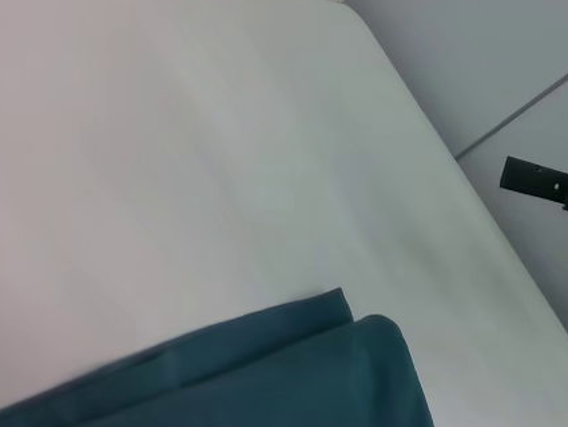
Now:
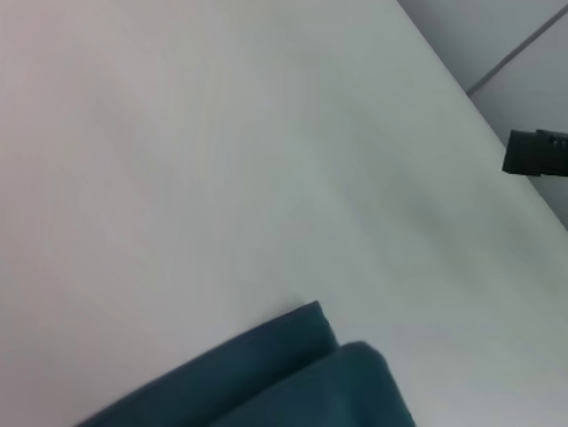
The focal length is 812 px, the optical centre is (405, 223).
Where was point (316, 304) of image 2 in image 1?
[339, 290]
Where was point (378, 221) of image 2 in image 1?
[382, 244]
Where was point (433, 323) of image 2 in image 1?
[424, 331]
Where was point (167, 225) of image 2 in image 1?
[225, 213]
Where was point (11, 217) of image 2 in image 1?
[117, 184]
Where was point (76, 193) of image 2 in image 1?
[162, 176]
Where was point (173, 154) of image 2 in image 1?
[229, 162]
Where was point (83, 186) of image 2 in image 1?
[166, 172]
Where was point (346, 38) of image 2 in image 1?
[359, 98]
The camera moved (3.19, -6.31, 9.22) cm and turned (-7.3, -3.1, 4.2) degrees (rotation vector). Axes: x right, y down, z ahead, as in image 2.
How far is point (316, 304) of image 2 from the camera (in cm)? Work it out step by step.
Same point in image 1: (339, 290)
Lens distortion: small
Corrected for the turn = (339, 290) rotated by (7.3, 3.1, -4.2) degrees = (384, 189)
Parallax in y = 189 - 304 = -115 px
Pixels from centre = 189 - 223 = -34 px
Depth = (focal length * move down - pixels from centre * move ahead) / parallax = (812 * (-6.31) - (-34) * 9.22) / (-115) = (-5123.72 - (-313.48)) / (-115) = -4810.24 / (-115) = 41.8 cm
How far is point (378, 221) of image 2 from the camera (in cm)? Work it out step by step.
Same point in image 1: (382, 244)
Lens distortion: small
Corrected for the turn = (382, 244) rotated by (7.3, 3.1, -4.2) degrees = (424, 140)
Parallax in y = 140 - 221 = -81 px
Pixels from centre = 140 - 223 = -83 px
Depth = (focal length * move down - pixels from centre * move ahead) / parallax = (812 * (-6.31) - (-83) * 9.22) / (-81) = (-5123.72 - (-765.26)) / (-81) = -4358.46 / (-81) = 53.8 cm
